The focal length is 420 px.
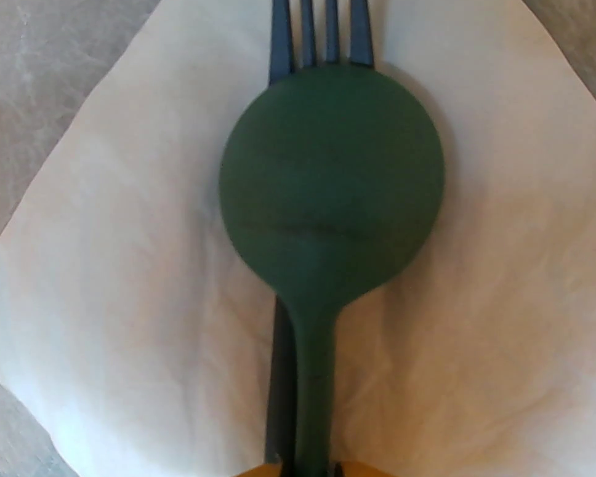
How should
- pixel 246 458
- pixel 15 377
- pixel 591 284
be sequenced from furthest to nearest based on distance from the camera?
pixel 15 377 > pixel 246 458 > pixel 591 284

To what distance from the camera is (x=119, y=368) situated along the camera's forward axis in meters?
0.105

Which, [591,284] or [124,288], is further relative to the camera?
[124,288]

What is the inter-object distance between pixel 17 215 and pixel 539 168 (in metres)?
0.147

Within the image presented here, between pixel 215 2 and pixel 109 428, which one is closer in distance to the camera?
pixel 215 2

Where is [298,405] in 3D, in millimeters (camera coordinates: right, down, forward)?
(0, 35, 83)

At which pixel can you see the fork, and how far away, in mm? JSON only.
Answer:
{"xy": [308, 21], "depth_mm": 79}

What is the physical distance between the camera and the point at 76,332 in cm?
10.8

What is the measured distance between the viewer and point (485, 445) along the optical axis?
0.080 metres

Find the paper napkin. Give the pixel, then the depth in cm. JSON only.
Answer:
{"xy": [518, 218], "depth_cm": 7.5}

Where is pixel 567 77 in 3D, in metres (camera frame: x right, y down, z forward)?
(0.057, -0.036, 0.068)

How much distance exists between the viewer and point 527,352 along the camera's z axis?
0.076 metres

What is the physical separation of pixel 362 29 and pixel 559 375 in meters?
0.086

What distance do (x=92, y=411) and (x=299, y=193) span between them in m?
0.098

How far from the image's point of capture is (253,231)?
7.9 centimetres

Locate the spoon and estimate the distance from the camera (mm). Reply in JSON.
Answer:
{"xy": [332, 181], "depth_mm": 75}

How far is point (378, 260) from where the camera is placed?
0.076 m

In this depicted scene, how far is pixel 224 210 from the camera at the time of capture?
81 mm

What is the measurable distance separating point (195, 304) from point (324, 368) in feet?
0.114

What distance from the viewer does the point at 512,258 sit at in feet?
0.248
